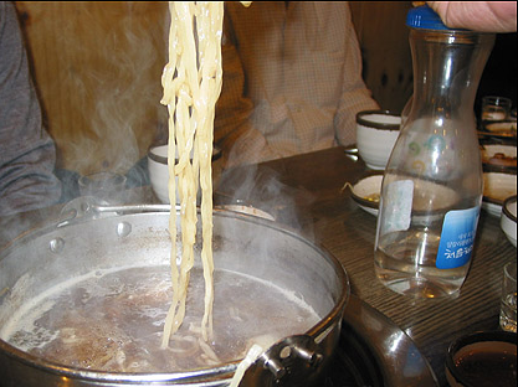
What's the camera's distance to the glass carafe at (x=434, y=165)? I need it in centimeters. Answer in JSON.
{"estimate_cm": 83.8}
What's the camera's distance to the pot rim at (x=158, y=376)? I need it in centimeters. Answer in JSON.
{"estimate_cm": 53.2}
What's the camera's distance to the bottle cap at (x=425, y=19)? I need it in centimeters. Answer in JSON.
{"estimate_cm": 71.5}
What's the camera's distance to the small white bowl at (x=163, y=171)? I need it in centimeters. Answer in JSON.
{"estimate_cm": 99.2}
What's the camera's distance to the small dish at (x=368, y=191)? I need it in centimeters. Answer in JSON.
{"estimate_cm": 104.4}
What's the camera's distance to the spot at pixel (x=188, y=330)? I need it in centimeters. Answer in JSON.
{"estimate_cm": 69.3}
